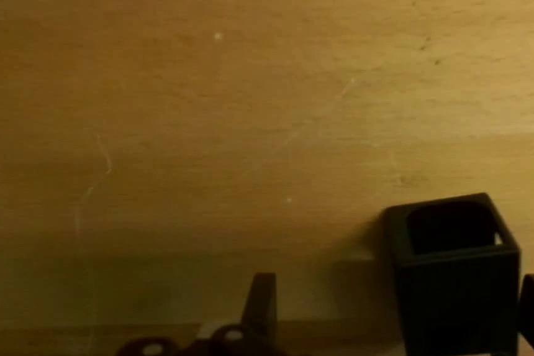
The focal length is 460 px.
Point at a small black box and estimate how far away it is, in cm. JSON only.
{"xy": [470, 284], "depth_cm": 16.2}
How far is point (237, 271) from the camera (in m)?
0.220
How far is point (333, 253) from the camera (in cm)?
21.2
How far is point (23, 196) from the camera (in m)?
0.205
